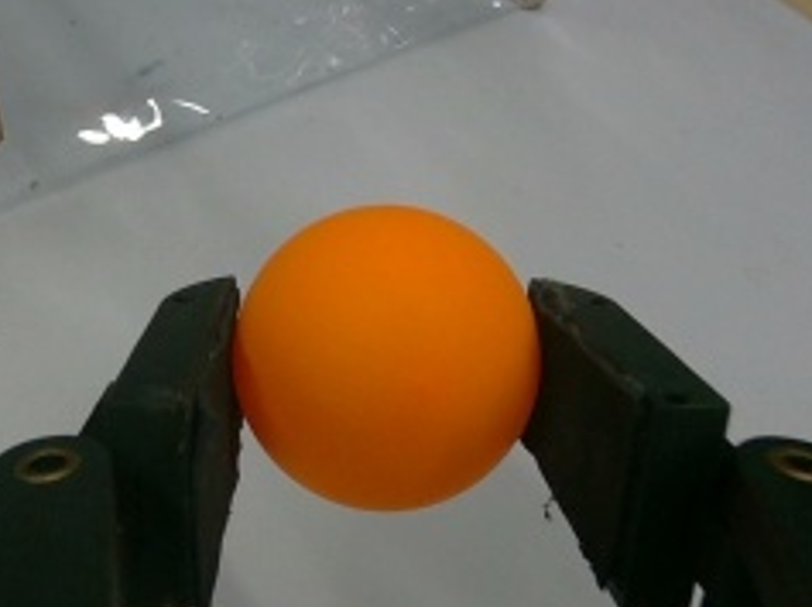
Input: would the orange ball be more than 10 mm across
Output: Yes
